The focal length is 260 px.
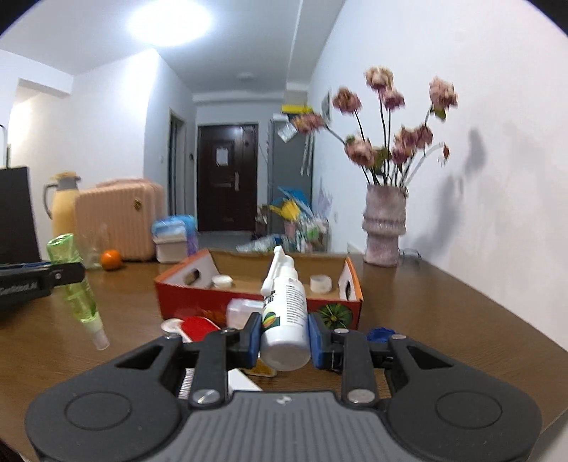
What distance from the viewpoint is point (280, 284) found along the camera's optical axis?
15.4 cm

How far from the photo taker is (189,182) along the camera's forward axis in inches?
176.09

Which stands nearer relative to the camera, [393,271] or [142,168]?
[393,271]

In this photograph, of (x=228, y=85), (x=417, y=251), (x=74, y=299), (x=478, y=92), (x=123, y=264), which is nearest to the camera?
(x=74, y=299)

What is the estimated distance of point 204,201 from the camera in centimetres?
490.3

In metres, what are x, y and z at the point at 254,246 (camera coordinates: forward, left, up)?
(3.036, 0.367, 0.119)

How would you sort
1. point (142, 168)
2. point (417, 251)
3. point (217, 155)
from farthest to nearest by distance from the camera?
point (217, 155), point (142, 168), point (417, 251)

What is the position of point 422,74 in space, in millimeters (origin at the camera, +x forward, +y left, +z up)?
(707, -507, 674)

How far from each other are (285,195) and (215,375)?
125.80 inches

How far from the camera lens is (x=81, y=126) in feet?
7.494

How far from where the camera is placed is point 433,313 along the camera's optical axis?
45.8 centimetres

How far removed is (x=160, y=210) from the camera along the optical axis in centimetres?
75.2

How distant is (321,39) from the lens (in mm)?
2061

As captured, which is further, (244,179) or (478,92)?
(244,179)

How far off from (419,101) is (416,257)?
594mm

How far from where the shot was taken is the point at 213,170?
4.768m

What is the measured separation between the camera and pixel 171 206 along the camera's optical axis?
3.862 meters

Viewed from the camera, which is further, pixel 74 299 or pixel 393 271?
pixel 393 271

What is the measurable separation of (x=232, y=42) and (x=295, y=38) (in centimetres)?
80.7

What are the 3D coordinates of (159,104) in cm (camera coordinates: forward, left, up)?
(273.4, 163.5, 197.0)

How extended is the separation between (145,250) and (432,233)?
918 mm

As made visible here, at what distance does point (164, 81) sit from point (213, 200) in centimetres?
256.6

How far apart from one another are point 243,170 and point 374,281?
15.230 ft
